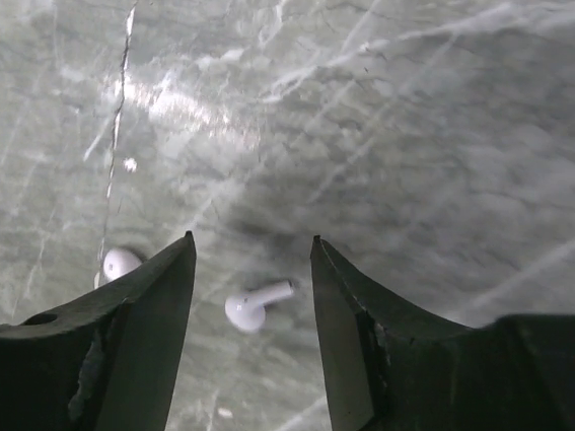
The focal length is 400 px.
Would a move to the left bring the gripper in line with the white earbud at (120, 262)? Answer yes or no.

Yes

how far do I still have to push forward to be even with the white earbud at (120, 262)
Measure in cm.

1.1

